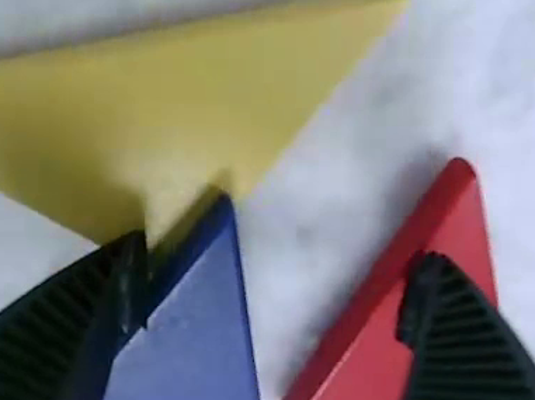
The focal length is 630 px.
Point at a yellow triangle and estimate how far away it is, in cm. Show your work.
Location: (110, 134)
Edges: (125, 37), (165, 233)
Apparent span = √((165 - 125)² + (233 - 37)²) = 200 px
Physical span ≈ 3.6 cm
Depth = focal length · physical span / apparent span = 630 · 3.6 / 200 = 11.3 cm
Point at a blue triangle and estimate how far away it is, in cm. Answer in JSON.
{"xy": [184, 376], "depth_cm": 11.8}
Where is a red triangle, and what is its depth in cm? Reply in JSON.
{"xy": [344, 397], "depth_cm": 12.7}
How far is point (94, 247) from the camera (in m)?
0.12
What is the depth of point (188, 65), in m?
0.10
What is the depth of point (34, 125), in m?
0.10
